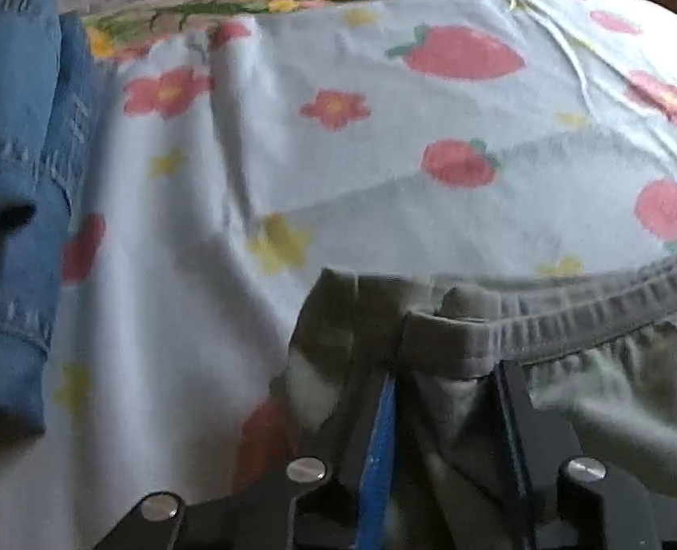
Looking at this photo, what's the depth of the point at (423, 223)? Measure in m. 0.177m.
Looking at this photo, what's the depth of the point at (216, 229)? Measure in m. 0.179m.
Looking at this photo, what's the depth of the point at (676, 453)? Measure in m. 0.098m.
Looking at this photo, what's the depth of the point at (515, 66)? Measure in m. 0.253m.
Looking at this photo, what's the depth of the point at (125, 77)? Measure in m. 0.261m.
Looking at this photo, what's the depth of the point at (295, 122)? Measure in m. 0.222m.
